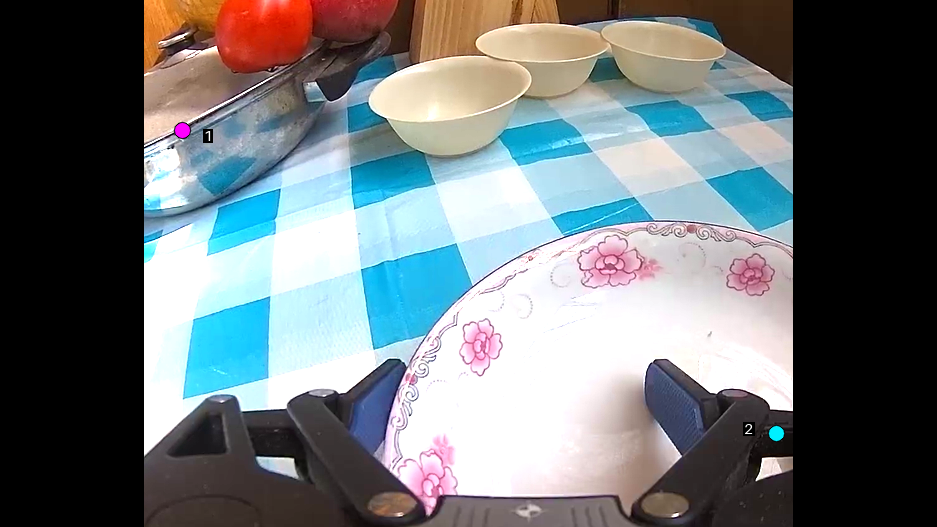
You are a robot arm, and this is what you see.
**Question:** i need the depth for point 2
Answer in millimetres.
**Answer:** about 78 mm

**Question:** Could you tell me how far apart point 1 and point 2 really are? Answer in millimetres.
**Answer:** about 325 mm

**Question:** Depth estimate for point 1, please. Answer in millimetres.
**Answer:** about 248 mm

